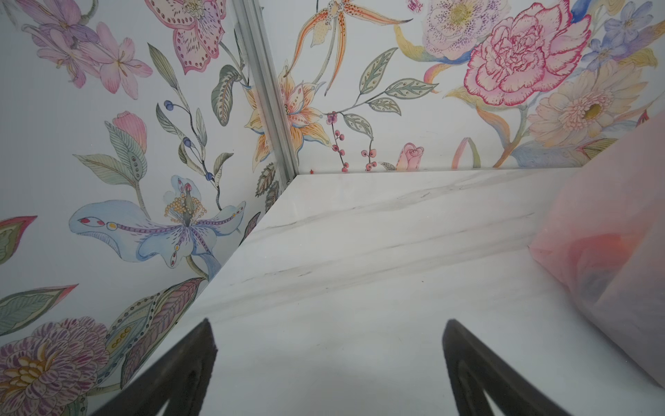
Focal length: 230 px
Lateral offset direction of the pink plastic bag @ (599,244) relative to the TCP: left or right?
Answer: Right.
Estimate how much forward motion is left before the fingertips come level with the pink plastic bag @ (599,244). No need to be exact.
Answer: Approximately 0.09 metres.
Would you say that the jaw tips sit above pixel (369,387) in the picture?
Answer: Yes.
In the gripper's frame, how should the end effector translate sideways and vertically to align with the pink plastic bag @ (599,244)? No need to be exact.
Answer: 0.23 metres right, 0.03 metres down.
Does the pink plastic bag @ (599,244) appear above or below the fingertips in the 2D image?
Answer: Above.
